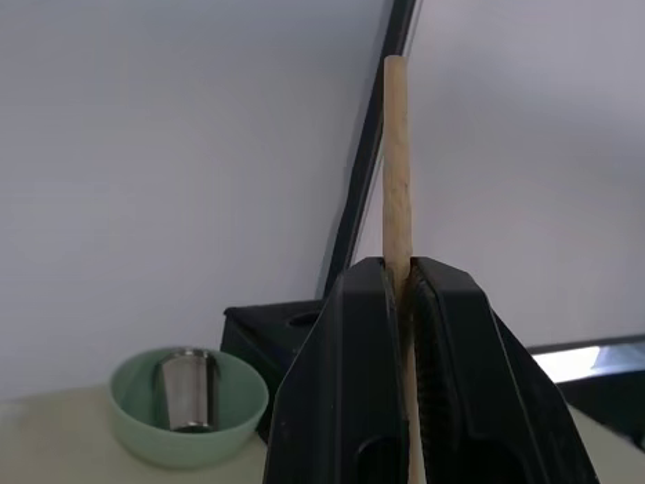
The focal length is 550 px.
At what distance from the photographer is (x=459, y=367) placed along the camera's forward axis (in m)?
0.065

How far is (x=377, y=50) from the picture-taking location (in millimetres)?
845

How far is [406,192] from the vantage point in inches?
3.97

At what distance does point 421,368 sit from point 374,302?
0.043 ft

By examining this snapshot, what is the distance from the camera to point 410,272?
0.094 meters

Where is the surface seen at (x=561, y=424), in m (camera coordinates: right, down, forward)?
(0.028, 0.021, 0.062)

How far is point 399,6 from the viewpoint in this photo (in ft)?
2.746

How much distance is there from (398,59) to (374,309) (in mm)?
63

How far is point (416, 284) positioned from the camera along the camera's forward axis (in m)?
0.085

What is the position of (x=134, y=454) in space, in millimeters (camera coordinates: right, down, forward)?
(-155, 176, 458)

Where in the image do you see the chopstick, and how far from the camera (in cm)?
(395,150), 10.5 cm

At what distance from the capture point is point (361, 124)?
0.881 metres

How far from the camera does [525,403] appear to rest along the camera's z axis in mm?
63
